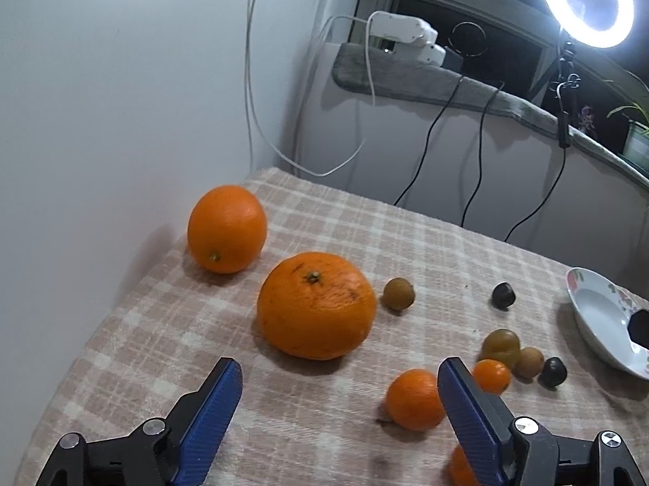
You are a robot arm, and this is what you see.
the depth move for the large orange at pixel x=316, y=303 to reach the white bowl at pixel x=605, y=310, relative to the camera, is farther
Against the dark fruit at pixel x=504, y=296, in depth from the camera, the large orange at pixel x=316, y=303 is closer.
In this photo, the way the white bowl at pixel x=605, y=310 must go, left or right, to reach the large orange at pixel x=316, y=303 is left.
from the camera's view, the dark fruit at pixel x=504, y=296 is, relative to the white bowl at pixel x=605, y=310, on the left.
